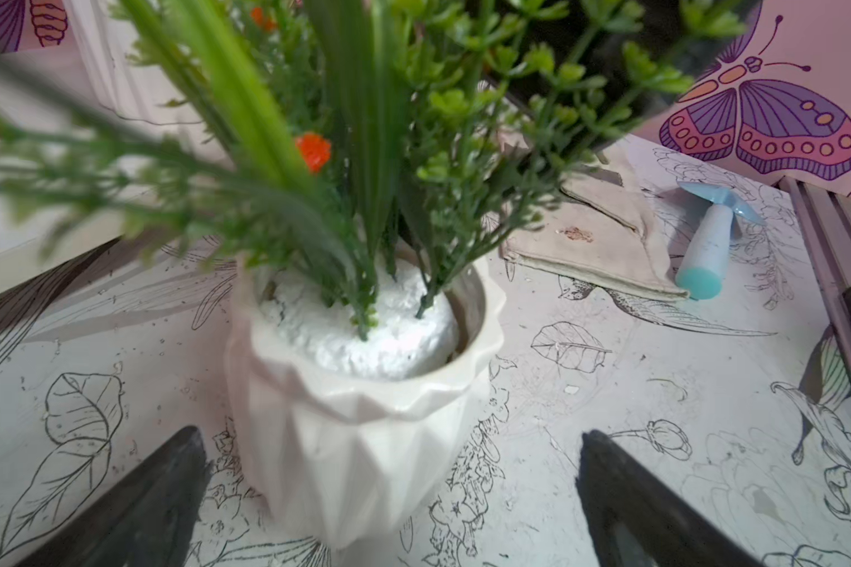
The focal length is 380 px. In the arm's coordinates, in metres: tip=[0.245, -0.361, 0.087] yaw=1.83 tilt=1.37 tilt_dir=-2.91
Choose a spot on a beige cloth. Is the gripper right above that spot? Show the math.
Beige cloth: pixel (588, 246)
Going straight down, the gripper lands at: (393, 449)
Offset right in the picture ≈ 0.167 m
Offset up in the picture ≈ 0.184 m
Picture right, in the arm's axes = (cos(yaw), sin(yaw)) = (cos(1.83), sin(1.83)) = (-0.256, 0.967)
Picture up, in the arm's axes = (-sin(yaw), cos(yaw)) = (-0.967, -0.256)
Move = offset right × picture right + offset up × picture up = 0.167 × (-0.256, 0.967) + 0.184 × (-0.967, -0.256) = (-0.221, 0.114) m
Target = tip + move = (0.245, -0.361) + (-0.221, 0.114) = (0.024, -0.247) m
Distance to move = √((-0.221)² + 0.114²) = 0.249 m
Lined up (within 0.02 m)? 0.249 ≥ 0.02, so no
